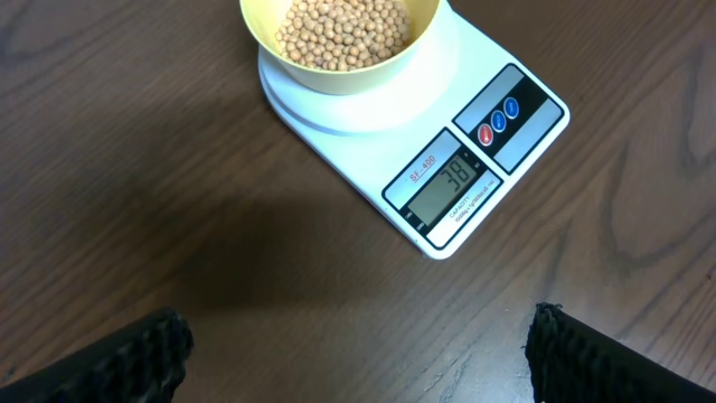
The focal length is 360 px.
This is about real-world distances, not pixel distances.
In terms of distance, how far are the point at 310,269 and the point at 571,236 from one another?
0.601 ft

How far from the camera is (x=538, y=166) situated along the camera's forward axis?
10.55 inches

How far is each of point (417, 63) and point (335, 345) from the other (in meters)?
0.196

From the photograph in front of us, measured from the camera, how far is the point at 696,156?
10.66 inches

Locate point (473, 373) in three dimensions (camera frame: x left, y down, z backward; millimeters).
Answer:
(-71, 109, -229)

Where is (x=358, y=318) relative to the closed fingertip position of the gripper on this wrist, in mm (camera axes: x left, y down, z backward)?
(2, 42, -142)

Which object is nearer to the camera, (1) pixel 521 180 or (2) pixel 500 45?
(1) pixel 521 180

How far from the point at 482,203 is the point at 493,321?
0.258 ft

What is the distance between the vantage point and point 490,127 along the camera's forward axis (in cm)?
25.8

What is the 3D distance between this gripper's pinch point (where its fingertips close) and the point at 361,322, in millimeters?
149

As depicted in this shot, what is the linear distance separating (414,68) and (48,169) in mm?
277

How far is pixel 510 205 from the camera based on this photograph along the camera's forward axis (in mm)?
260

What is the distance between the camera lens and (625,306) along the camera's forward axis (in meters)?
0.241

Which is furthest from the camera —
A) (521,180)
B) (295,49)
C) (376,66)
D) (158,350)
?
(521,180)

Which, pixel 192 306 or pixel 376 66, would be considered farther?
pixel 192 306

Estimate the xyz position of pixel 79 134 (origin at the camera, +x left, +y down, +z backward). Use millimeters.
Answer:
(216, -51, -274)

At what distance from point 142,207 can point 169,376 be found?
0.665 ft

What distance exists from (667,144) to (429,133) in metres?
0.187

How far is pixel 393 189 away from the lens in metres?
0.242

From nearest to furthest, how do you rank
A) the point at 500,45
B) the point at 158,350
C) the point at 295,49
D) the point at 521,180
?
the point at 158,350 → the point at 295,49 → the point at 521,180 → the point at 500,45

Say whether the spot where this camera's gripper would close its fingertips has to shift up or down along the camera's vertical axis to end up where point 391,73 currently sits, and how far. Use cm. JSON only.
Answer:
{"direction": "up", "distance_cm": 11.1}

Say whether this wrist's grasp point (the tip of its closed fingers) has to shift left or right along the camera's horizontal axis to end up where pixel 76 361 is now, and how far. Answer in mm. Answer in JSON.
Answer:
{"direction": "left", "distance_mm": 51}

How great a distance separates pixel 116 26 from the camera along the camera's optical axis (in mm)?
302

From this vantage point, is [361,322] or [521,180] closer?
[361,322]

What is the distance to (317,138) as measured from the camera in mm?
255

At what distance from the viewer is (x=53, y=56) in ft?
0.966

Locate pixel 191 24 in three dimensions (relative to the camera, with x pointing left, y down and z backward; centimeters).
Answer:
(14.3, -15.0, -30.2)
